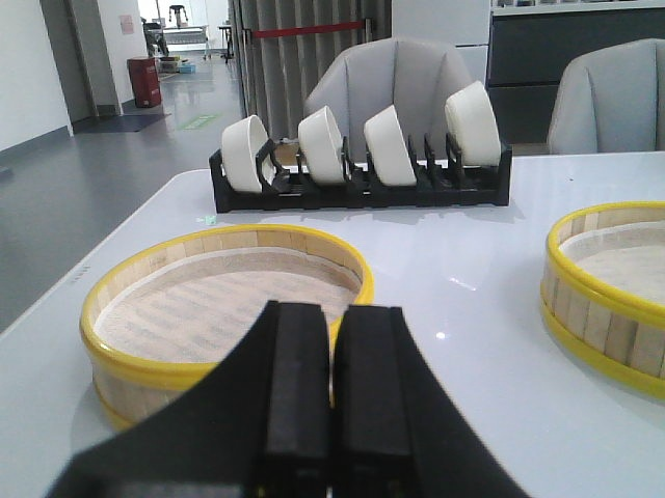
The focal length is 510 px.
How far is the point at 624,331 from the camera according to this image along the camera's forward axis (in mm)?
351

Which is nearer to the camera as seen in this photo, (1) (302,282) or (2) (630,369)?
(2) (630,369)

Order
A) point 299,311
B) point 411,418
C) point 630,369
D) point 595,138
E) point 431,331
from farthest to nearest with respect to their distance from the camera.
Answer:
point 595,138 → point 431,331 → point 630,369 → point 299,311 → point 411,418

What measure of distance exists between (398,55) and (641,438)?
1354 mm

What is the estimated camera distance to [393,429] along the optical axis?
0.076m

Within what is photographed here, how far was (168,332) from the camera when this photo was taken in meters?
0.408

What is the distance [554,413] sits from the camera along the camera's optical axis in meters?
0.344

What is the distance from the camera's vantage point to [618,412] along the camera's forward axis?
0.342 m

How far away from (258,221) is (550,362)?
1.350 ft

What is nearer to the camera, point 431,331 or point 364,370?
point 364,370

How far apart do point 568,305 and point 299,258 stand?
0.238m

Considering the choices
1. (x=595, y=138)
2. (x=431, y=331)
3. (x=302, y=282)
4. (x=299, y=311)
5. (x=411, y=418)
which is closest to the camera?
(x=411, y=418)

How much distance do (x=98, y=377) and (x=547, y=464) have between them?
290 millimetres

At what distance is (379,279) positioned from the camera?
0.524 meters

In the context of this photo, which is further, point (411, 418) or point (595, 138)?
point (595, 138)

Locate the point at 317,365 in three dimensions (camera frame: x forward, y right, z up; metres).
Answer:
(0.091, -0.003, -0.025)

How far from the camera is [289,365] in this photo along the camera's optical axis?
0.293ft

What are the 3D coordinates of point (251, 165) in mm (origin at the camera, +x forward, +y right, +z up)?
(697, -112, 83)

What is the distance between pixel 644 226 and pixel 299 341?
50.9cm

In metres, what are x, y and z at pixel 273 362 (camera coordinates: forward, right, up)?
(0.090, -0.010, -0.024)

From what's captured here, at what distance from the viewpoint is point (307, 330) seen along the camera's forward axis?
0.101 metres

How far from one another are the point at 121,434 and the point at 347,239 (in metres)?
0.552

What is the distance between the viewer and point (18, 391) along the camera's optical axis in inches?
15.44
